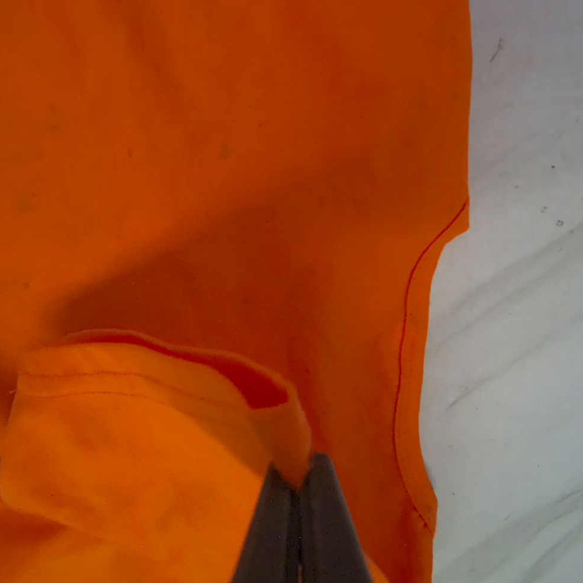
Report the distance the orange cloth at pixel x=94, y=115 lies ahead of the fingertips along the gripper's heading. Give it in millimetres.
118 mm.
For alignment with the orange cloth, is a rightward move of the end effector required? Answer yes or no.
No.
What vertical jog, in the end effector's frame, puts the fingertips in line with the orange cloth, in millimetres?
Up 59 mm.
